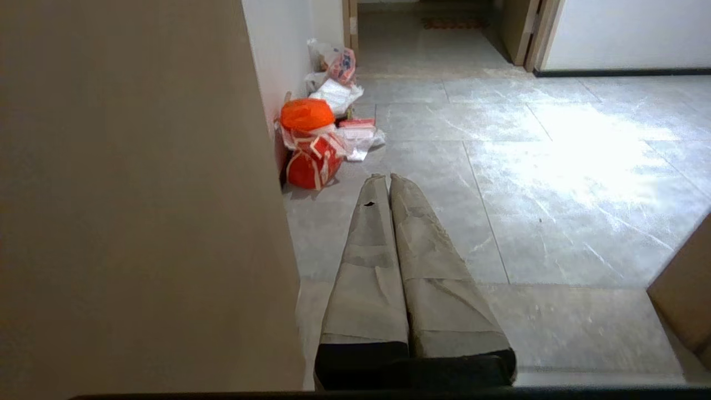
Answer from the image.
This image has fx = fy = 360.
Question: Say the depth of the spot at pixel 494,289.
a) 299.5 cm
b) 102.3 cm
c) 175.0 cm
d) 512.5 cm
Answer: b)

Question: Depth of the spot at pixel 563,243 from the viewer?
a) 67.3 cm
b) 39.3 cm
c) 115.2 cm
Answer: c)

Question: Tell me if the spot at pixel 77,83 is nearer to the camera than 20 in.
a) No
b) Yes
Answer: b)

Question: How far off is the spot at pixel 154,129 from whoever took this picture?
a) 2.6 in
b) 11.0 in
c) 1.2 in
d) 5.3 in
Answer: b)

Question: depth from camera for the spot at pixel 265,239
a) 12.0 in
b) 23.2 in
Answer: b)

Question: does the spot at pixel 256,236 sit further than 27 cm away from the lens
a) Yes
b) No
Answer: a)

